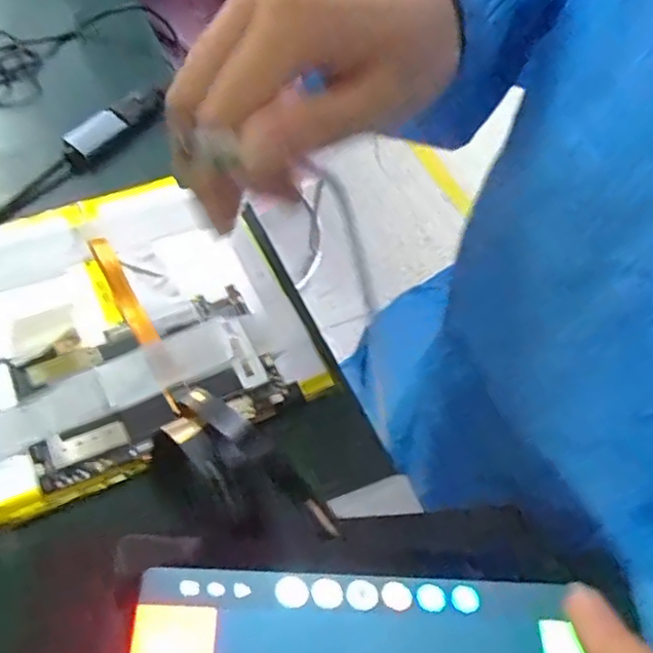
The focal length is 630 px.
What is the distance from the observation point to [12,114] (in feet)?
1.042

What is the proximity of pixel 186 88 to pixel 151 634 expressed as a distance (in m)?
0.154

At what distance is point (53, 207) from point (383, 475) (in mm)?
180

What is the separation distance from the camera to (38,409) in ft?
0.728

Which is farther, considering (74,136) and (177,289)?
(74,136)

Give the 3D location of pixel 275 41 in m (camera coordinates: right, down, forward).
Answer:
(-0.015, -0.081, 0.178)

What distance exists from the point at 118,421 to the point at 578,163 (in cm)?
17.6

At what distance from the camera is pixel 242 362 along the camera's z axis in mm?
241

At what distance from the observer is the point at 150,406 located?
0.229 meters

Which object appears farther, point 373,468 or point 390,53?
point 373,468

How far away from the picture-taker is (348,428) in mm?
240

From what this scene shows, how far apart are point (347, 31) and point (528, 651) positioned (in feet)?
0.605

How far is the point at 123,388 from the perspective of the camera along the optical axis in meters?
0.230

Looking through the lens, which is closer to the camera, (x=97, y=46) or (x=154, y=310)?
(x=154, y=310)

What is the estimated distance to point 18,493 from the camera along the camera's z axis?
209 mm

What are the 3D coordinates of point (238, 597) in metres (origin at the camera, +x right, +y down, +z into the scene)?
(-0.025, 0.076, 0.179)

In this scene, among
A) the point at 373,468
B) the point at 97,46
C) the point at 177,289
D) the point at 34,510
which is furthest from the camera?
the point at 97,46

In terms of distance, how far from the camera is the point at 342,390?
0.246 m

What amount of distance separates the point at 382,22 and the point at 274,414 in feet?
0.450

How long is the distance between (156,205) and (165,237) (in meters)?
0.020

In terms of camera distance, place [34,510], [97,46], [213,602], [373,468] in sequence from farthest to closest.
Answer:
[97,46]
[373,468]
[34,510]
[213,602]

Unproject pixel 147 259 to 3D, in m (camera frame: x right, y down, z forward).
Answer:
(-0.076, -0.028, 0.263)

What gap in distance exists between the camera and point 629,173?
0.187 m
